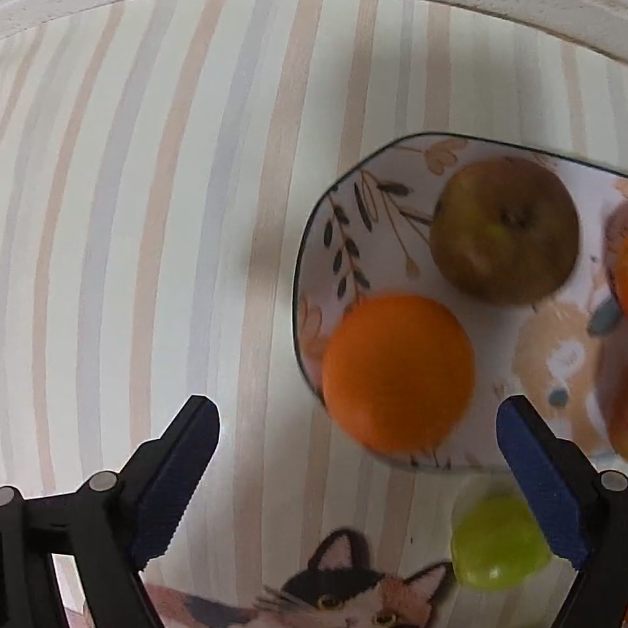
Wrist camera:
Which side of the image should the brown pear near [505, 229] move toward to become horizontally centred?
A: left
B: right
A: left
Which side of the brown pear near [505, 229] is the small orange near [398, 371] on in the image, left or right?
A: left
B: right
A: left
Picture-wise, does getting the patterned plate near [353, 213] to the small orange near [398, 371] require moving it down or up?
A: down
B: up
A: down
To place the brown pear near [505, 229] at the patterned plate near [353, 213], which direction across the image would it travel, left or right?
A: left
B: right
A: left
